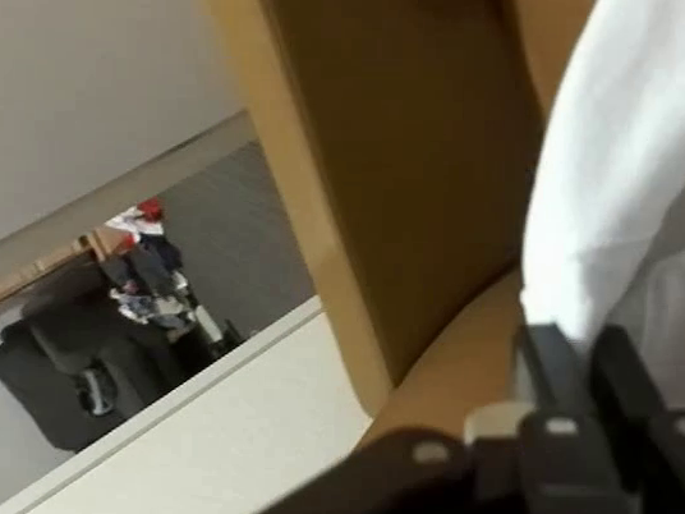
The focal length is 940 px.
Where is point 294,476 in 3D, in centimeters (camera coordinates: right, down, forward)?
(-6.2, 28.8, 122.7)

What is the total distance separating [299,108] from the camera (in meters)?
0.845

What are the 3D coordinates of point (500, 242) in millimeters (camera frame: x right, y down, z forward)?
(174, -16, 1022)

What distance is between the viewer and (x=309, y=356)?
141.1cm

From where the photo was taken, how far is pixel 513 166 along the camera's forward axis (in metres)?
0.989

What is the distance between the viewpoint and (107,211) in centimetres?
225.3

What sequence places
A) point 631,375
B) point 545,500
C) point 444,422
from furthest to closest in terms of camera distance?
1. point 444,422
2. point 631,375
3. point 545,500

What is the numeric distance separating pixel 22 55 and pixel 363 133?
3.071ft

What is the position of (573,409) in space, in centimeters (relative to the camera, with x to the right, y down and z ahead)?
(3.3, 2.2, 13.2)

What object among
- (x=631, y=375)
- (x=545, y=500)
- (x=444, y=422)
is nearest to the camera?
(x=545, y=500)

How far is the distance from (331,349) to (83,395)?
3637 millimetres

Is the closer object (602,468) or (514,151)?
(602,468)

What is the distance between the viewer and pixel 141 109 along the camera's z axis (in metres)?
2.043

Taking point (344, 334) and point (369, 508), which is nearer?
point (369, 508)

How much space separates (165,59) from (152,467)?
95.6 centimetres

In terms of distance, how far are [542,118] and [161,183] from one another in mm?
1516

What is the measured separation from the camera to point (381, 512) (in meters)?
0.106

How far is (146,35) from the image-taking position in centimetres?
182.1

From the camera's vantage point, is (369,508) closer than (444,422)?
Yes

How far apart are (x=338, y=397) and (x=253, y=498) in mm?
193

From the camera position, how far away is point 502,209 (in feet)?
3.302

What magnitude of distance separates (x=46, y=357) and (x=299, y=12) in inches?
169.02

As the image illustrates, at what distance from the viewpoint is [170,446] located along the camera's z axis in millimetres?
1318
